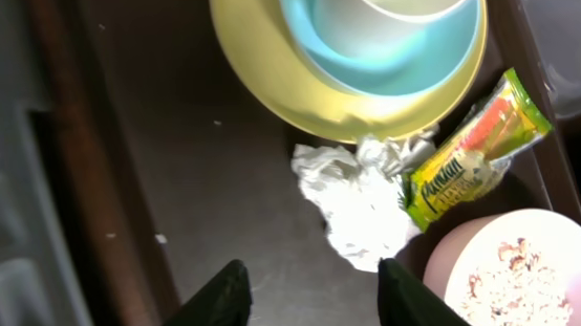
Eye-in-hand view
Operator: Is the snack wrapper to the left of the fingers?
Robot: Nope.
Operator: Is it at most 10 cm in a straight line from the gripper's fingertips to the white bowl at (556, 236)?
Robot: Nope.
Operator: Is the light blue bowl at (407, 73) to the right of the white bowl at (556, 236) or to the left of it, in the image?
Robot: Left.
